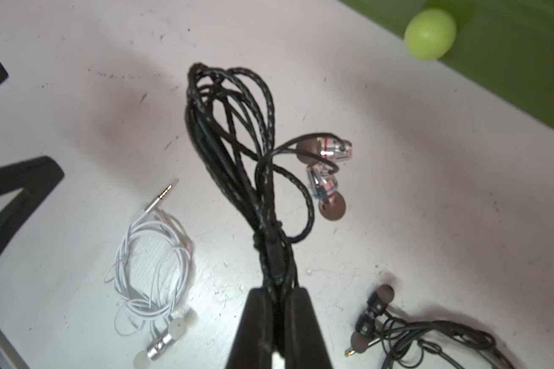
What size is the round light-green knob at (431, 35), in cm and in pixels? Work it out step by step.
Actual size ≈ 2.4 cm
Opposite edges: (413, 17), (447, 51)
Apparent size = √((447 - 413)² + (51 - 17)²) = 48 px
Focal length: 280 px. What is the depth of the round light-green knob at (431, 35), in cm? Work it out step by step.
Distance from the camera = focal length · actual size / apparent size = 280 · 2.4 / 48 = 14.0 cm
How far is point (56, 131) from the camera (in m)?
0.30
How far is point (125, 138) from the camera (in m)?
0.28
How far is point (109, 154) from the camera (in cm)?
28.0
